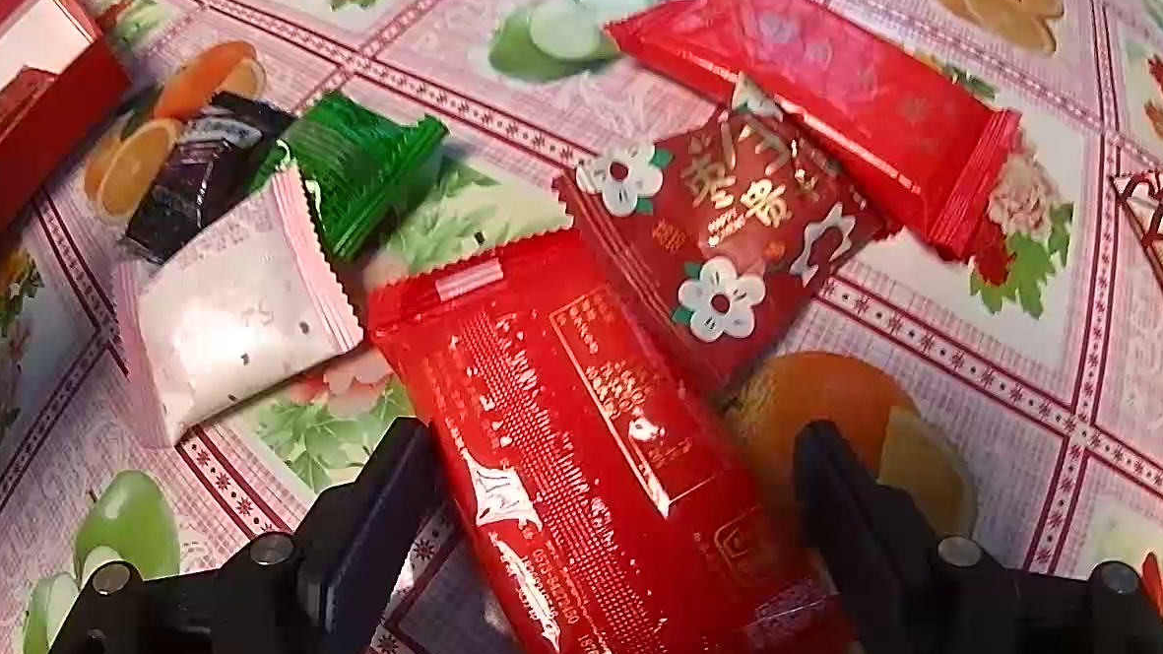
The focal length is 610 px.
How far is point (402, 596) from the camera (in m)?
0.103
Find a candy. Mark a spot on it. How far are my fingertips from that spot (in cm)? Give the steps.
Where the fingertips would meet: pixel (618, 435), depth ~ 12.9 cm
Candy: pixel (717, 228), depth ~ 12.2 cm
Ahead = object depth - fingertip depth = 12.2 - 12.9 = -0.7 cm
Right of the fingertips ~ 2.0 cm
Down from the fingertips ~ -4.4 cm
Straight-line distance = sqrt(ahead**2 + right**2 + down**2) = sqrt((-0.7)**2 + 2.0**2 + (-4.4)**2) = 4.9 cm
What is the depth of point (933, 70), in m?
0.149
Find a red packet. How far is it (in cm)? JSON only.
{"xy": [919, 144], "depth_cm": 13.7}
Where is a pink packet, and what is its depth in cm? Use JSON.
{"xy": [246, 303], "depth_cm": 11.9}
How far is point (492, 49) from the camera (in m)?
0.179
